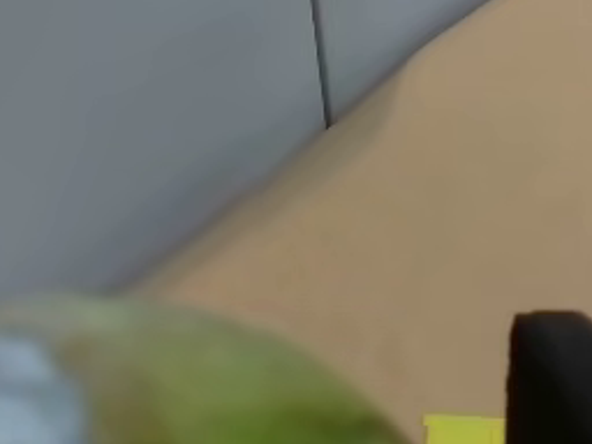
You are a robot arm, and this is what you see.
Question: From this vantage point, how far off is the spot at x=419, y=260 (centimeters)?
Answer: 50.9 cm.

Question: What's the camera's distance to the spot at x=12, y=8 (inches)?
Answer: The spot at x=12, y=8 sits about 16.0 in away.

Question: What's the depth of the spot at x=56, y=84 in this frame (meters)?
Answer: Estimated at 0.439 m.

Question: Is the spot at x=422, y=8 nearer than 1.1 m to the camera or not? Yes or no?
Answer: yes

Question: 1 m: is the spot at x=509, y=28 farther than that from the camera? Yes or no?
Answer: no

